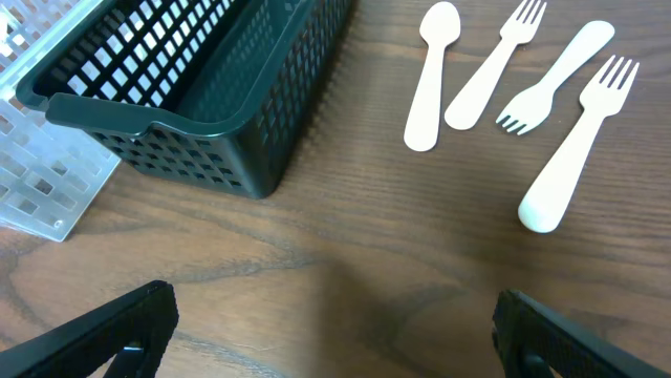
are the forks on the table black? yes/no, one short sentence No, the forks are white.
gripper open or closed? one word Open
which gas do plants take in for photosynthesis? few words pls Carbon dioxide
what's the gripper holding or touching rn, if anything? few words Nothing
gripper pushed 4 cm where it points... still short of the black basket at (157, 116)? Write 1 for yes and 0 for no. 1
